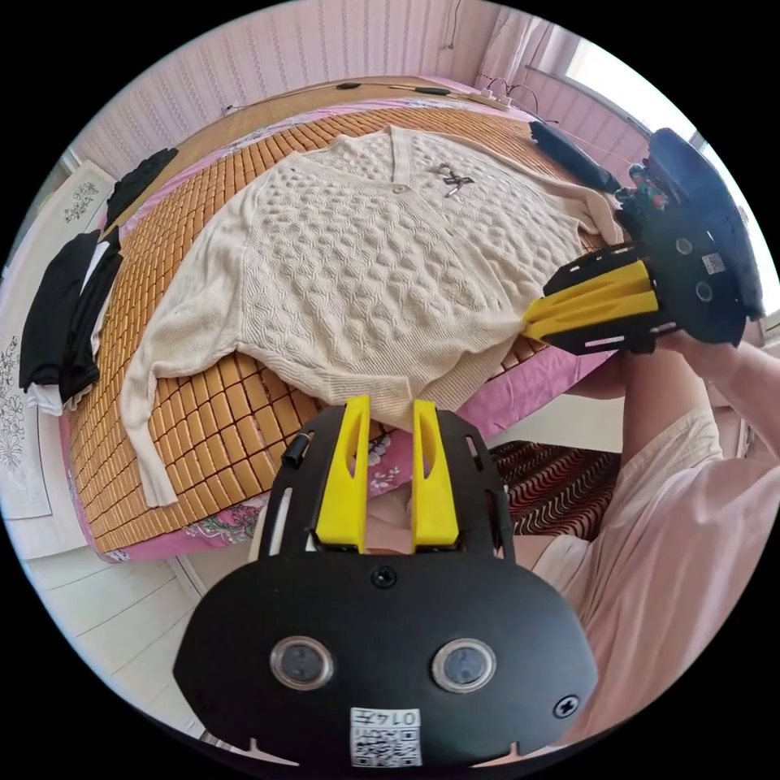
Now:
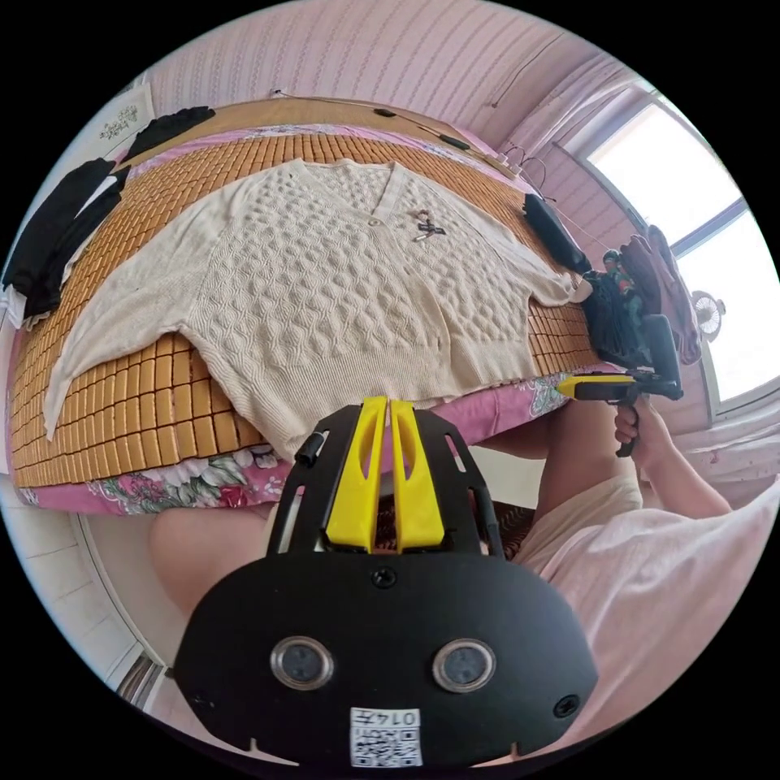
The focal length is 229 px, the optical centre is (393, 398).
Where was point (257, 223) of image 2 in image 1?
[279, 223]
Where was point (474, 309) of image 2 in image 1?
[531, 254]
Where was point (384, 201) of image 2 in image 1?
[399, 166]
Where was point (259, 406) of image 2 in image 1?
hidden
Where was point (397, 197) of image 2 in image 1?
[409, 158]
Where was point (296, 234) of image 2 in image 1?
[323, 222]
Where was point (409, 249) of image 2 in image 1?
[446, 206]
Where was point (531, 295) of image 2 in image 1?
[578, 226]
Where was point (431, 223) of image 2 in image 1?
[455, 174]
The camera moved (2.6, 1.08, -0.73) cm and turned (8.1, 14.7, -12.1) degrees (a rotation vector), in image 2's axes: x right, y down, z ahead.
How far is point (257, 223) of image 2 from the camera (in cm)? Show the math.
Same point in image 1: (279, 223)
Lens distortion: too large to triangulate
Depth by eye ≈ 22.9 cm
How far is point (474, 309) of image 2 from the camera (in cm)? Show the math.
Same point in image 1: (531, 254)
Lens distortion: too large to triangulate
Depth by eye ≈ 30.7 cm
